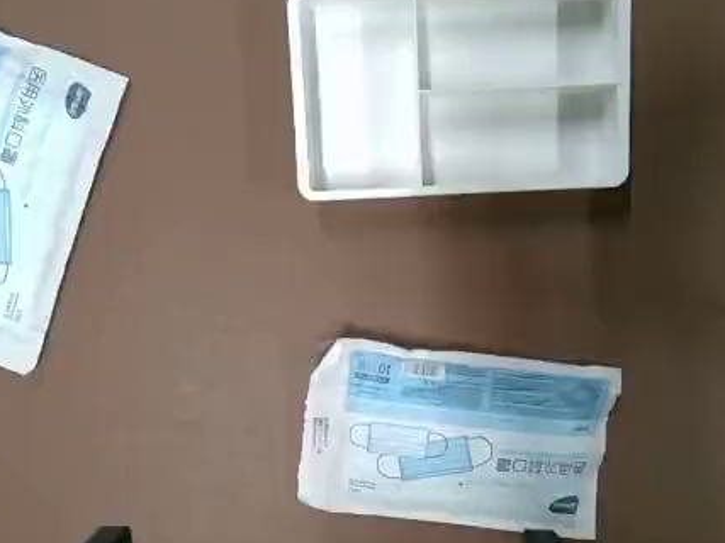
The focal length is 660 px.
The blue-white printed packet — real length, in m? 0.240 m
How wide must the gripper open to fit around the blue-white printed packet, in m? 0.140 m
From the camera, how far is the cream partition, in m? 0.488 m
